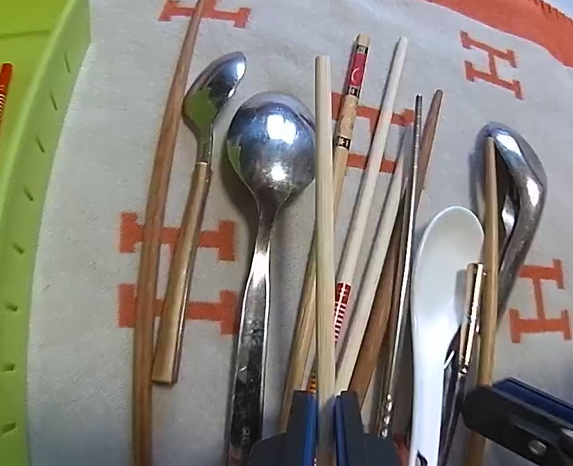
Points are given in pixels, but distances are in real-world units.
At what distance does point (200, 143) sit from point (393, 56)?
0.12m

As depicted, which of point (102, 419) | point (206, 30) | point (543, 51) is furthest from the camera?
point (543, 51)

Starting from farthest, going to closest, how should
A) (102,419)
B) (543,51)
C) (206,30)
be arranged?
(543,51)
(206,30)
(102,419)

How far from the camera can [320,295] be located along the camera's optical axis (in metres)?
0.13

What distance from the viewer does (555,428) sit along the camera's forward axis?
4.64 inches

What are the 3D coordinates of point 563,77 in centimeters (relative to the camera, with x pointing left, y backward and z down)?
(-20.6, -26.1, -12.8)

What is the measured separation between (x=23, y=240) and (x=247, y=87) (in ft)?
0.39

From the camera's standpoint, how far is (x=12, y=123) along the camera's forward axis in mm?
161

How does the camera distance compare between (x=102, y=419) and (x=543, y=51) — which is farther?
(x=543, y=51)

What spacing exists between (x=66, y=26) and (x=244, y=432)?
0.561ft

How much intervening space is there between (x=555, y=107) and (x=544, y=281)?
133mm

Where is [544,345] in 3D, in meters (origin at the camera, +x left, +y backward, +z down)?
(-0.132, -0.185, 0.055)

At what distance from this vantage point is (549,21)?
28.6cm

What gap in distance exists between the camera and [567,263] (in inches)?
8.06

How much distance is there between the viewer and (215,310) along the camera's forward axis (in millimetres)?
158

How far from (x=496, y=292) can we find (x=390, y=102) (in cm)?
10.5

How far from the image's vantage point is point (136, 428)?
13.7cm

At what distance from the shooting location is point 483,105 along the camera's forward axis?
0.22 meters

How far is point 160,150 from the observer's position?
0.563 feet

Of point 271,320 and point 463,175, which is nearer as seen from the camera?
point 271,320

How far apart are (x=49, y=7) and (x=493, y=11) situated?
28.9 centimetres

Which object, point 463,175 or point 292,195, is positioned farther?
point 463,175

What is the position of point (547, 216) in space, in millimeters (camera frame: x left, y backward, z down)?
(-147, -211, -13)
